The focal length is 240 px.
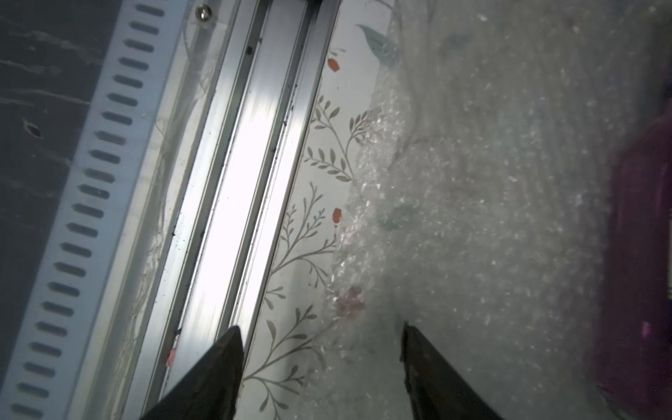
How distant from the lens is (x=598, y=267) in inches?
5.64

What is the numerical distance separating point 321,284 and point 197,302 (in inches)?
2.87

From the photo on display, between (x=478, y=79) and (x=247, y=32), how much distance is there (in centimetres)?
14.7

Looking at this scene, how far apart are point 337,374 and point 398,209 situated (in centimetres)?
9.7

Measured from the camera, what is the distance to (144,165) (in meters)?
0.14

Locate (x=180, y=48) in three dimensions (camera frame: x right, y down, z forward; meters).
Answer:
(-0.089, -0.090, 0.144)

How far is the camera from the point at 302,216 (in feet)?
0.47

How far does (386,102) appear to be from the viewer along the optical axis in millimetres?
146

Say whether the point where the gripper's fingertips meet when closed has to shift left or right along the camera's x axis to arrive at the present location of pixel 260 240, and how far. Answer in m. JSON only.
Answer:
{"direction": "left", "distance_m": 0.040}

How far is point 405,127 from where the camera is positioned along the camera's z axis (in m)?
0.15

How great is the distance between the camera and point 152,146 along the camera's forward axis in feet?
0.46

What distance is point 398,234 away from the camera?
5.61 inches

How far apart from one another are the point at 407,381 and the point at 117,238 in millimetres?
167

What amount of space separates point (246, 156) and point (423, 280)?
0.13 meters

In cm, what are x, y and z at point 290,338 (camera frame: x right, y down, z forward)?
(-2.1, 7.3, 13.9)

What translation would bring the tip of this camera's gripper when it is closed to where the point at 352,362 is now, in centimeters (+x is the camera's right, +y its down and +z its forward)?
(1.5, 3.5, 4.4)

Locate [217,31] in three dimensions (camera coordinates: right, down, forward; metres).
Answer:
(-0.067, -0.100, 0.146)

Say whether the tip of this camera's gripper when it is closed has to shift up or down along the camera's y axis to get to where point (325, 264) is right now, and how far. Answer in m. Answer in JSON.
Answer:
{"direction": "up", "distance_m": 0.018}

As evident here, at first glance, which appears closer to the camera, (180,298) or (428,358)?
(428,358)

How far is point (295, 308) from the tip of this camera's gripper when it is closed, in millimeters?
49

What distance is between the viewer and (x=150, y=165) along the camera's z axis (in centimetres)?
14.1

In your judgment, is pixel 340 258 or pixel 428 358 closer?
pixel 428 358

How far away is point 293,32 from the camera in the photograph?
0.15 meters

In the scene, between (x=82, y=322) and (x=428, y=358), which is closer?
(x=428, y=358)

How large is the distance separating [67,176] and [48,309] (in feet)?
0.24
